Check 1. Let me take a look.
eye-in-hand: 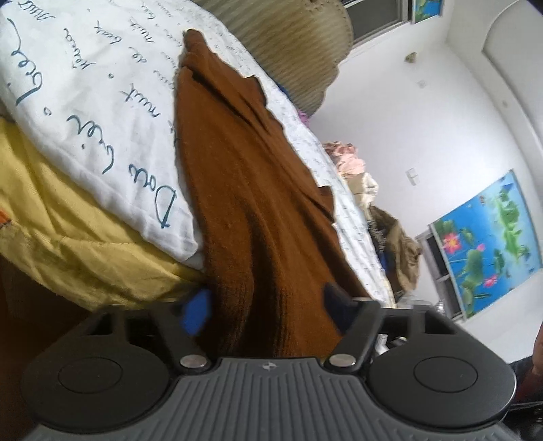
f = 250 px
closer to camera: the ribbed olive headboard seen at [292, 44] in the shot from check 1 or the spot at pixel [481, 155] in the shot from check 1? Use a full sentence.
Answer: Out of the ribbed olive headboard seen at [292, 44] in the shot from check 1 and the spot at pixel [481, 155] in the shot from check 1, closest to the camera is the ribbed olive headboard seen at [292, 44] in the shot from check 1.
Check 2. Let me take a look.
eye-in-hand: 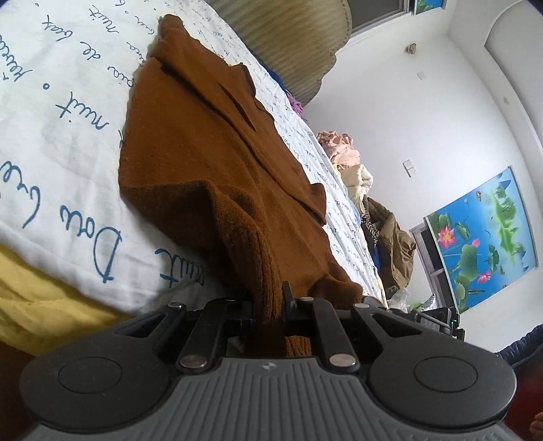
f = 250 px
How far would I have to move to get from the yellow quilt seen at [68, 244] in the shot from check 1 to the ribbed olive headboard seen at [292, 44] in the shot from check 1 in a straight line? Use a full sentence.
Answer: In the real scene, the yellow quilt seen at [68, 244] in the shot from check 1 and the ribbed olive headboard seen at [292, 44] in the shot from check 1 are separated by 184.9 centimeters, point to point.
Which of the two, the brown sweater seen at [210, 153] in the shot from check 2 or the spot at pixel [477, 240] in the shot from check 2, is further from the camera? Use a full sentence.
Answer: Comparing the spot at pixel [477, 240] in the shot from check 2 and the brown sweater seen at [210, 153] in the shot from check 2, the more distant object is the spot at pixel [477, 240] in the shot from check 2.
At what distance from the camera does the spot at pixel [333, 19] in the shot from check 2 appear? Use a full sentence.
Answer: The spot at pixel [333, 19] in the shot from check 2 is at a depth of 131.3 centimeters.
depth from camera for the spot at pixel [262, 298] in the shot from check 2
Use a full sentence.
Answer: The camera sees the spot at pixel [262, 298] in the shot from check 2 at a depth of 10.7 centimeters.
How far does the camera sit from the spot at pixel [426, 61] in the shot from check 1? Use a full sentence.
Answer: The photo places the spot at pixel [426, 61] in the shot from check 1 at a depth of 208.3 centimeters.
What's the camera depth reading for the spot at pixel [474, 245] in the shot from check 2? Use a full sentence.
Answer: The spot at pixel [474, 245] in the shot from check 2 appears at a camera distance of 203.6 centimeters.
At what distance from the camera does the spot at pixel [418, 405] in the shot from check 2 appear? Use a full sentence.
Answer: The spot at pixel [418, 405] in the shot from check 2 sits 3.8 centimeters from the camera.
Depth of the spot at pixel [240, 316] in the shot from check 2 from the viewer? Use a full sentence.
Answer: The distance from the camera to the spot at pixel [240, 316] in the shot from check 2 is 9.5 centimeters.
